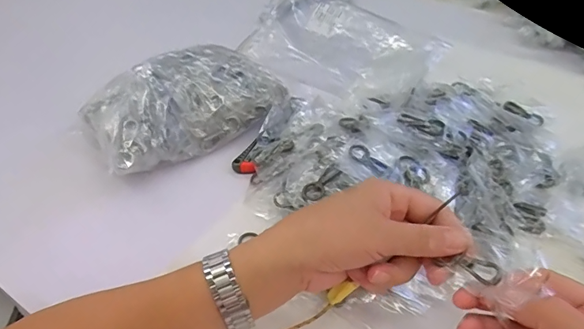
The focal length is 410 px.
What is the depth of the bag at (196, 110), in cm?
50.9
